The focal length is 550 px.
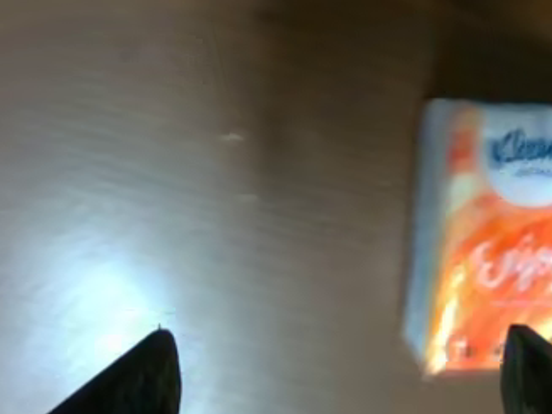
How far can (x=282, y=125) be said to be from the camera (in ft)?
0.51

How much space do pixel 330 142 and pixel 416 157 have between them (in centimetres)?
2.7

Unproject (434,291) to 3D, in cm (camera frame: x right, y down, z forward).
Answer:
(4.2, 2.2, 14.0)

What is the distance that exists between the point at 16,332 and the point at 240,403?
0.224 feet

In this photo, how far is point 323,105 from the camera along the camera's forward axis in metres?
0.15

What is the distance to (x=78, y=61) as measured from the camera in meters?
0.15

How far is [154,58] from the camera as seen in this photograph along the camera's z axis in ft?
0.49

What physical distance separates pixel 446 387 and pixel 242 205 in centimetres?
9.0

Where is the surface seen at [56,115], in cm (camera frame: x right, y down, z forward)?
(-5.8, -2.5, 15.2)

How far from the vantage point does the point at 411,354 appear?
0.17 m

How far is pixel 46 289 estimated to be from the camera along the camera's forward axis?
0.535 feet

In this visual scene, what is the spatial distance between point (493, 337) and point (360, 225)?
4.9cm

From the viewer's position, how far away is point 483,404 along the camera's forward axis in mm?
180

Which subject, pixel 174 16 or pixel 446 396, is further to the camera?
pixel 446 396

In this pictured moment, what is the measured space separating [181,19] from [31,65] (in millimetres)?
41

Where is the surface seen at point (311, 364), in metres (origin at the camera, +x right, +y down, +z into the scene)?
(0.012, 0.049, 0.173)

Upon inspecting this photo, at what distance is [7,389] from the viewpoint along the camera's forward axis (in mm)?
169

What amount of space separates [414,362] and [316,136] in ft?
0.26

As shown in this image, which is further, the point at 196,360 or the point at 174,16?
the point at 196,360

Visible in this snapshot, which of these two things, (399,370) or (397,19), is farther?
(399,370)

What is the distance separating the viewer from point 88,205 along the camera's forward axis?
6.23 inches
